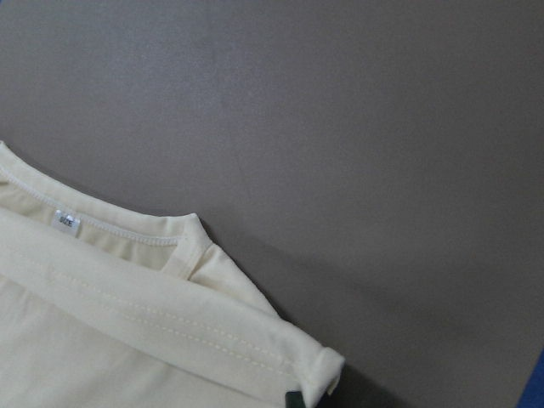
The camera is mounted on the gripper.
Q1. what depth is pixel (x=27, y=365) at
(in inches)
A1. 8.7 in

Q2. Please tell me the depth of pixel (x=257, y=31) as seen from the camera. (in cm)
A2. 22.5 cm

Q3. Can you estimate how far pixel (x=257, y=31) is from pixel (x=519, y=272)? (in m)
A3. 0.183 m

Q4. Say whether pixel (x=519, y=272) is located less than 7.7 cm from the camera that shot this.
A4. no

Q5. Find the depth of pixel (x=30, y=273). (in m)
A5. 0.227 m

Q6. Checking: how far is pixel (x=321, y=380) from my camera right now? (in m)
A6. 0.159 m

